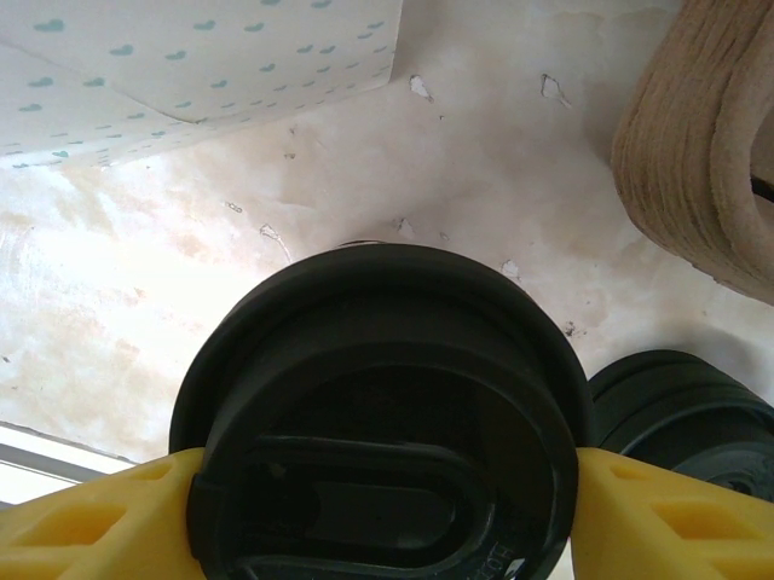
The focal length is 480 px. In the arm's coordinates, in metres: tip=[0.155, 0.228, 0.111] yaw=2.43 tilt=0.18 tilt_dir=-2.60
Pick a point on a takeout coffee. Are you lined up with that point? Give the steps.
Takeout coffee: pixel (381, 399)
Where the gripper would land: (390, 474)
Gap right in the image ≈ -0.001 m
Gap up in the image ≈ 0.019 m
Image right, in the arm's axes = (cos(yaw), sin(yaw)) = (cos(2.43), sin(2.43)) = (-0.757, 0.653)
Image up, in the arm's axes = (-sin(yaw), cos(yaw)) = (-0.653, -0.757)
Move = gap right * image right + gap up * image up = -0.001 * (-0.757, 0.653) + 0.019 * (-0.653, -0.757) = (-0.012, -0.015) m
Target = tip + move = (0.155, 0.228) + (-0.012, -0.015) = (0.143, 0.213) m
Distance to move = sqrt((-0.012)^2 + (-0.015)^2) = 0.019 m
Lined up (within 0.02 m)? 0.019 < 0.02, so yes
